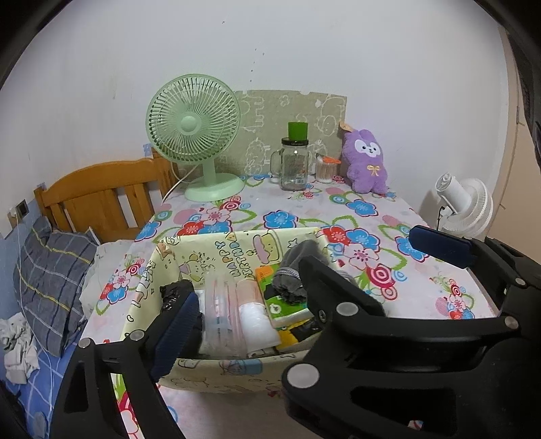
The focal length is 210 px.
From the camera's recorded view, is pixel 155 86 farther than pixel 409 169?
No

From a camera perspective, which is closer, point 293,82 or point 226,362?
point 226,362

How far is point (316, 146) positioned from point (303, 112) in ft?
0.404

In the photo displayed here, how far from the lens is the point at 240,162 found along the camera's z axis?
0.647m

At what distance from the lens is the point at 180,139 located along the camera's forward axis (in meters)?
0.377

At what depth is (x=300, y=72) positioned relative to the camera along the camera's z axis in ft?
1.573

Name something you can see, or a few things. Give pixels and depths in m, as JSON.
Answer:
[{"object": "floral-clothed table", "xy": [372, 216], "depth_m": 0.454}]

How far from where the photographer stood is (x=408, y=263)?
0.323 m

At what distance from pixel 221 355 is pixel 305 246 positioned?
13.0cm

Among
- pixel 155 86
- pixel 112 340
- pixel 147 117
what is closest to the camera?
pixel 112 340

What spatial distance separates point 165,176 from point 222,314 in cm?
57.6

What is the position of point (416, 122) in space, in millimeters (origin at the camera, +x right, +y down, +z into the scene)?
(540, -428, 553)

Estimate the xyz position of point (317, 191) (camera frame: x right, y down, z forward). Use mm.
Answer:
(124, -123, 560)

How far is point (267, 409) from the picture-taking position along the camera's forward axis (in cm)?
15.6

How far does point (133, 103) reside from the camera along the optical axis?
0.471 metres

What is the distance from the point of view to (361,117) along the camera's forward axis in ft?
1.846

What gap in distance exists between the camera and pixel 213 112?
1.181 feet

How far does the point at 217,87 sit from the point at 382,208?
0.488 meters
